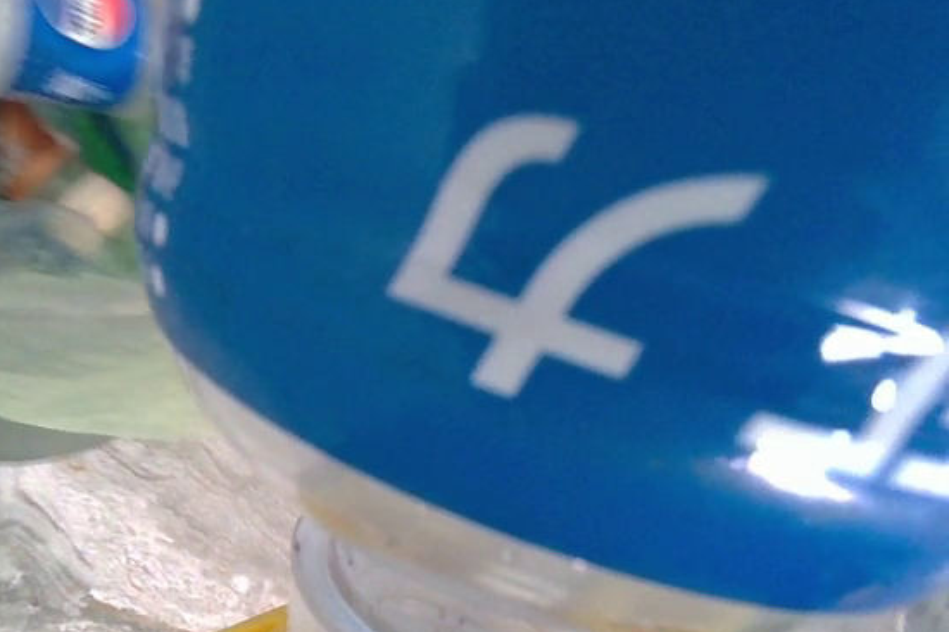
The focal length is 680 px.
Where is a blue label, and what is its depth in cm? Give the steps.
Position in the image: (83, 52)
Edges: (28, 44), (144, 44)
Size in pixels = 144 − 28 = 116 px
Real size ≈ 3.7 cm
Distance from the camera = focal length × real size / size in pixels = 680 × 3.7 / 116 = 21.7 cm
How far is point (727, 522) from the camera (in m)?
0.06
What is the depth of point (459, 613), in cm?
6.2
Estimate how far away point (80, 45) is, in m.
0.21
